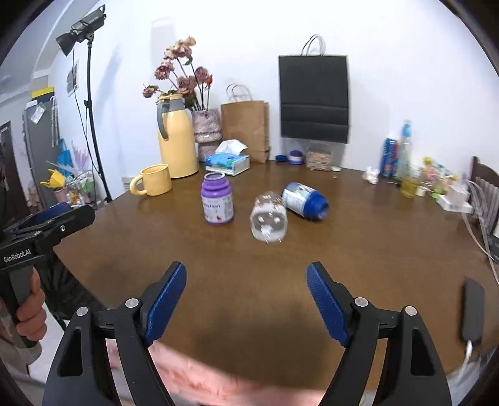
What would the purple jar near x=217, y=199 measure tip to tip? That's around 10.8 cm.
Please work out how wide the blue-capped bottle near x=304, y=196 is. Best guess: 6.2 cm.
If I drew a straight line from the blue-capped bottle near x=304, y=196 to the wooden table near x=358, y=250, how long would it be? Around 15.4 cm, point to point.
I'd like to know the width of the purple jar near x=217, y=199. My estimate is 6.3 cm.
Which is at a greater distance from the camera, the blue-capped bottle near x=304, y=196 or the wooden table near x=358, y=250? the blue-capped bottle
